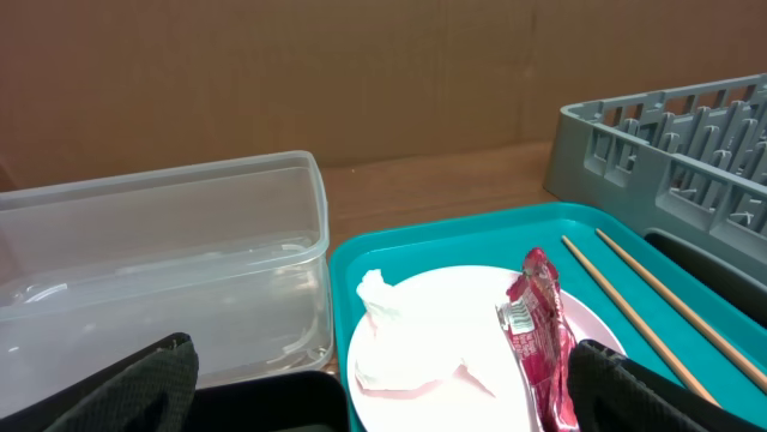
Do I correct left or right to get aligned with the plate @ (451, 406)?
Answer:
right
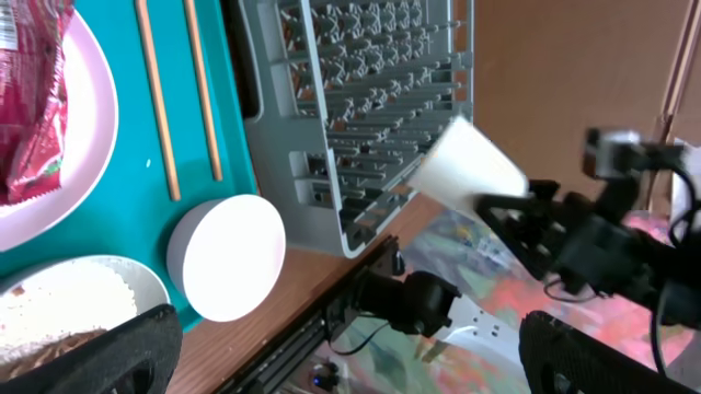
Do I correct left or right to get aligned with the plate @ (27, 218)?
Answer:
left
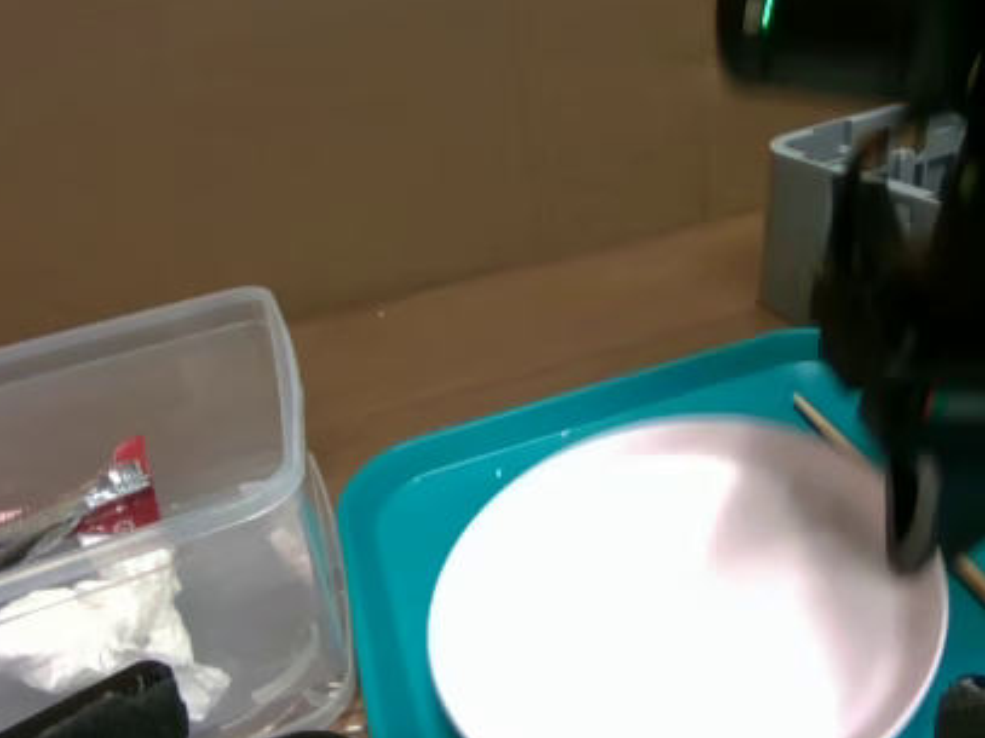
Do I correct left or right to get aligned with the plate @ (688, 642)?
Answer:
right
